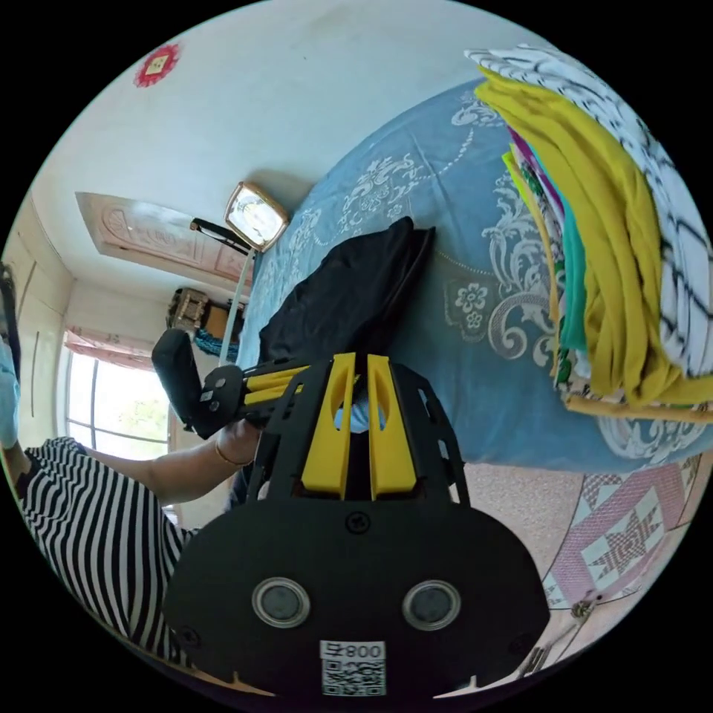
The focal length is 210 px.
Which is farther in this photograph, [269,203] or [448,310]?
[269,203]

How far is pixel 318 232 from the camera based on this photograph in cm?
69.8

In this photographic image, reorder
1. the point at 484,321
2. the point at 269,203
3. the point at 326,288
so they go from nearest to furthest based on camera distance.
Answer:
the point at 484,321 → the point at 326,288 → the point at 269,203

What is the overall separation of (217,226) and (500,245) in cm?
186.5

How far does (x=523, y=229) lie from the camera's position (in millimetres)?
198

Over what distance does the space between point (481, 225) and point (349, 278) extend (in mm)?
297

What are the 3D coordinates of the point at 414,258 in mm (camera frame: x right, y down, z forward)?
(91, -176, 322)

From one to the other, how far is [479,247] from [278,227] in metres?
1.270

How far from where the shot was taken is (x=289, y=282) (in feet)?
2.622

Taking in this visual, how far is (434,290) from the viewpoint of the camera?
0.298 m

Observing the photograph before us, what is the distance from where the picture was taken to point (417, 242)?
32.1 cm

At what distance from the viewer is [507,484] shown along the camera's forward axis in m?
0.588

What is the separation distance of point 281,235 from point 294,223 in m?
0.187

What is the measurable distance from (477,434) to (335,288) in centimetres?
43.5

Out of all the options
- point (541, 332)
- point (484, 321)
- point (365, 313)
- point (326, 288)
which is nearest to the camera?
point (541, 332)

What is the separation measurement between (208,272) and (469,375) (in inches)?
114.95

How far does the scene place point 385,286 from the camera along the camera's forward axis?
352mm

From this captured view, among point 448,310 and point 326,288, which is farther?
point 326,288

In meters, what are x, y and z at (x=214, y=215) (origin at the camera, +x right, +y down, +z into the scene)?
(-1.064, -1.070, 1.065)

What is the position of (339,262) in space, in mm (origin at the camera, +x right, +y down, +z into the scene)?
(-51, -251, 485)

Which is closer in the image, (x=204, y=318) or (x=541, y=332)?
(x=541, y=332)

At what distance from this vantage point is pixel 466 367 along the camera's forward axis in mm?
240

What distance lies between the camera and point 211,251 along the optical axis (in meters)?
1.613
